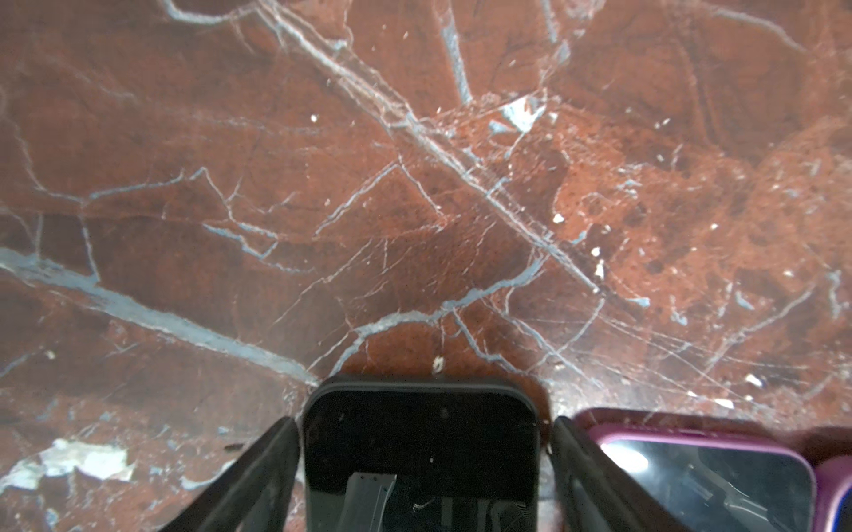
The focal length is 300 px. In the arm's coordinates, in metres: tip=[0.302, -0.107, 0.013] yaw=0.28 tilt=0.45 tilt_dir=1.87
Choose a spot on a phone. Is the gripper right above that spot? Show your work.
Phone: pixel (421, 453)
Where the gripper would land: (424, 432)
Offset right in the picture: about 0.000 m
Offset up in the picture: about -0.005 m
Picture right, in the arm's axes = (cos(yaw), sin(yaw)) = (cos(0.28), sin(0.28)) = (0.961, 0.276)
Picture up, in the arm's axes = (-sin(yaw), cos(yaw)) = (-0.276, 0.961)
Move = offset right * picture right + offset up * picture up = 0.000 * (0.961, 0.276) + (-0.005) * (-0.276, 0.961) = (0.001, -0.005) m
Target = tip + move = (0.302, -0.107) + (0.001, -0.005) = (0.303, -0.112) m
Distance to move = sqrt(0.001^2 + (-0.005)^2) = 0.005 m
Lined up (within 0.02 m)? 0.005 < 0.02, so yes
